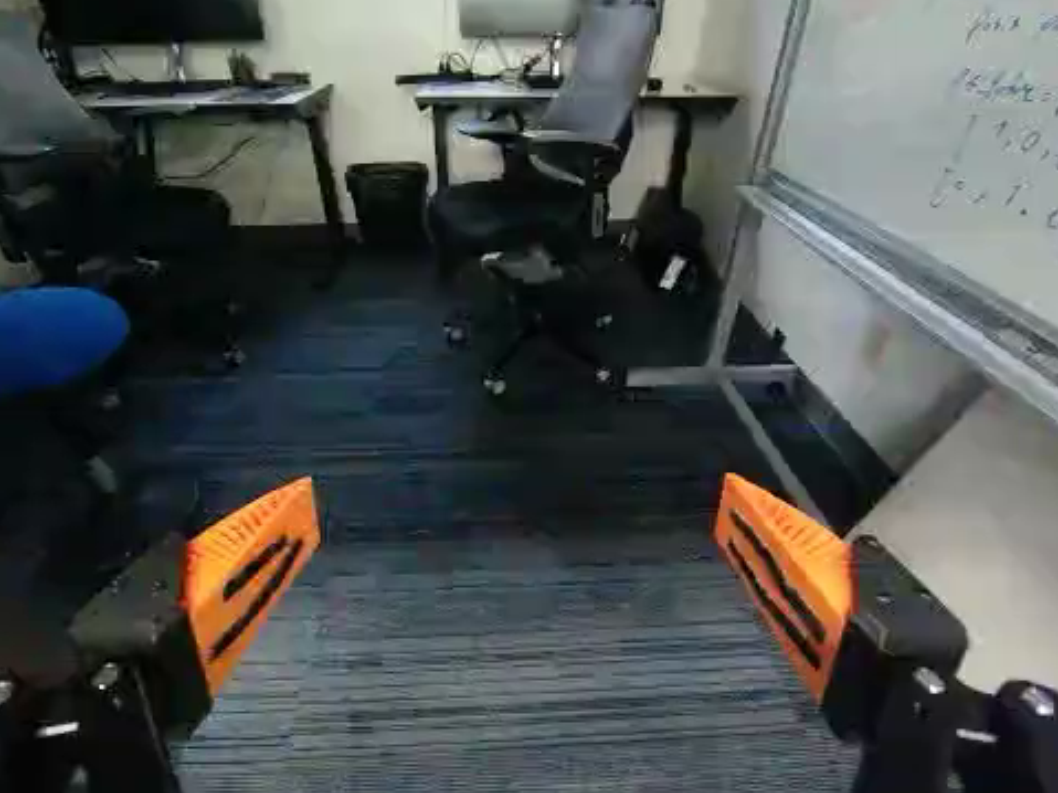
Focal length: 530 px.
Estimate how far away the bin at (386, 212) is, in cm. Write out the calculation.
Physical size ≈ 42.0 cm
Opposite edges: (386, 162), (386, 252)
Apparent size = 252 − 162 = 90 px
Depth = focal length × physical size / apparent size = 530 × 42.0 / 90 = 247.3 cm
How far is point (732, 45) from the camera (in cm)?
206.1
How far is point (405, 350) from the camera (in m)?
1.917
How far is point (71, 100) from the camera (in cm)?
160.5
